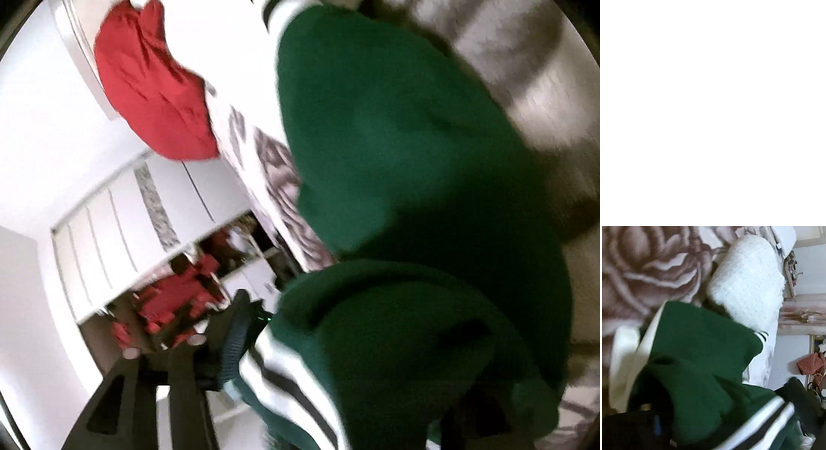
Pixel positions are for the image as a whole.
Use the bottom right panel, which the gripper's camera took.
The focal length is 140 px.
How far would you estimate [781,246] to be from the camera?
75.7 cm

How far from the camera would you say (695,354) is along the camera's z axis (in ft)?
0.662

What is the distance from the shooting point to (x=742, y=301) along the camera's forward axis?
257mm

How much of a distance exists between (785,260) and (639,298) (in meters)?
1.305

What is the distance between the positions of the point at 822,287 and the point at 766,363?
1603 millimetres

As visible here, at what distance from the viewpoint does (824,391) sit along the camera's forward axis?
1.330 meters

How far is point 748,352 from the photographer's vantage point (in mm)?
270

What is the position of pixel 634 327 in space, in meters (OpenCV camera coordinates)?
(-0.106, -0.013, 0.162)

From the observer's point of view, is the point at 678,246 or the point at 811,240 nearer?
the point at 678,246

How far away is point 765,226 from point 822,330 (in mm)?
1092

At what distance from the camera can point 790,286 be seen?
1210 millimetres

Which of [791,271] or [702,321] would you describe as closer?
[702,321]

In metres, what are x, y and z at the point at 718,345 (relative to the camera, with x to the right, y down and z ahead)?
(0.008, 0.013, 0.228)

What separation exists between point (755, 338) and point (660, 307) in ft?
0.615

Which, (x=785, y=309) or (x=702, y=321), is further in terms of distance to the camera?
(x=785, y=309)

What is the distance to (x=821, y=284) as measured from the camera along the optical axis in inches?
50.92

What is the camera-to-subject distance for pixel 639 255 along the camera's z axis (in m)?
0.150
